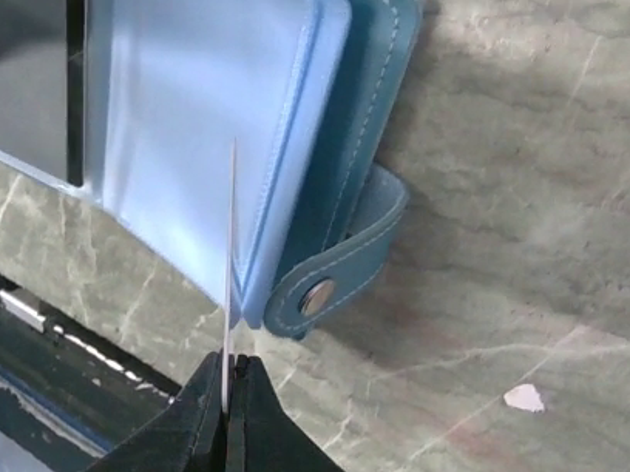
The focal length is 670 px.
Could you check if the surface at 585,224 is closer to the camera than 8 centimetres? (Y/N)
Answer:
N
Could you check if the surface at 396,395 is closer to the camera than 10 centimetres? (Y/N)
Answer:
N
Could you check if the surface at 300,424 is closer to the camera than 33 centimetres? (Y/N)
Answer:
Y
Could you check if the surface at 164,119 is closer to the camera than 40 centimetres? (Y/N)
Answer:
Y
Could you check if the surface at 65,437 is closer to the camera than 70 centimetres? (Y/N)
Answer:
Y
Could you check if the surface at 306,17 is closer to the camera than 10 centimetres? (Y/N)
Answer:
N
